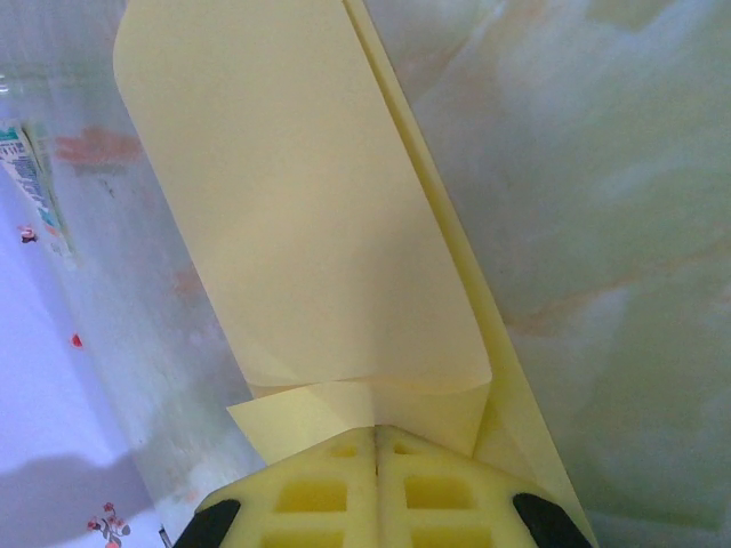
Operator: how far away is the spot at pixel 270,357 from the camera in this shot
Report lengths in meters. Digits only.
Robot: 0.12
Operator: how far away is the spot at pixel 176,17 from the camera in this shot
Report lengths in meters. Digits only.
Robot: 0.10
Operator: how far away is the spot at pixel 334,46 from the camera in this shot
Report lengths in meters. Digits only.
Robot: 0.07
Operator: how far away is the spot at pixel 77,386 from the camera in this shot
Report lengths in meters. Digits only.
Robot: 0.65
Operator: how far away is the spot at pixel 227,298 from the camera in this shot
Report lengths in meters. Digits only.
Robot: 0.13
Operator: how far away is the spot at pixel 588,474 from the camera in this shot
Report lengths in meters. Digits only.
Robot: 0.06
